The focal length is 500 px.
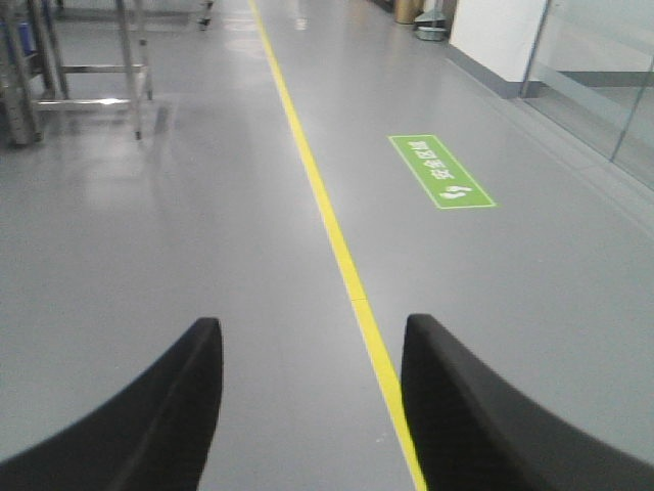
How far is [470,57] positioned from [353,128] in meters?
1.55

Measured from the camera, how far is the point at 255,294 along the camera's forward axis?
162.4 centimetres

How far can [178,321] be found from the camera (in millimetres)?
1505

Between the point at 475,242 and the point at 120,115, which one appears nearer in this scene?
the point at 475,242

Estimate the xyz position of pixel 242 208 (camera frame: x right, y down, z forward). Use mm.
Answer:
(-294, -59, 2062)

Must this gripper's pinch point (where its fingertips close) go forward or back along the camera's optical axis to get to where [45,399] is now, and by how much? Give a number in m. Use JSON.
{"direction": "forward", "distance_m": 1.139}

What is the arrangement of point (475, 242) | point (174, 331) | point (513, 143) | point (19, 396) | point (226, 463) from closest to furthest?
1. point (226, 463)
2. point (19, 396)
3. point (174, 331)
4. point (475, 242)
5. point (513, 143)

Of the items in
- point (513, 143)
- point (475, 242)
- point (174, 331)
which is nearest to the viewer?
point (174, 331)

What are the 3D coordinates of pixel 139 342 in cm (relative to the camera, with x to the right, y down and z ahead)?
(-49.4, 33.7, 143.1)

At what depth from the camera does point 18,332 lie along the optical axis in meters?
1.44

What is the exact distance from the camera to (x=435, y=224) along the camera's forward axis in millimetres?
2039

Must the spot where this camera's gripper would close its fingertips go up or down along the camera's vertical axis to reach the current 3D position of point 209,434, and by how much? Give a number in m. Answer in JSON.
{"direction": "down", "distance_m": 0.021}

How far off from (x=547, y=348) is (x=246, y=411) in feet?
2.92

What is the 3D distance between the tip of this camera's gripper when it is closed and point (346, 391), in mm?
1276

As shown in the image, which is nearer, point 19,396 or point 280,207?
point 19,396

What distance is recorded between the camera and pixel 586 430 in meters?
1.27

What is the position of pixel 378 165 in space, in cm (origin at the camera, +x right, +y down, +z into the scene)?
(31.2, -28.0, 245.7)

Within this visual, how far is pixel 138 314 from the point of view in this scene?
1.52 metres

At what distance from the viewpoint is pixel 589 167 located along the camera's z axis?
259.3 centimetres

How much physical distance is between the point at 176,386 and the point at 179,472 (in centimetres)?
1.4

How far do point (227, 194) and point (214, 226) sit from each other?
249 mm

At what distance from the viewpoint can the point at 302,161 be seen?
2.45m

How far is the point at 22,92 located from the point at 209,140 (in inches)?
34.09

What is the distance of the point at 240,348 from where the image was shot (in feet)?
4.69

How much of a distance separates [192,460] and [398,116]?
10.033 ft

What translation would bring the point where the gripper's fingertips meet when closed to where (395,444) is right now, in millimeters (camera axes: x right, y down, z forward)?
(193, 498, 1088)

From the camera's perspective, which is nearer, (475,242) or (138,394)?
(138,394)
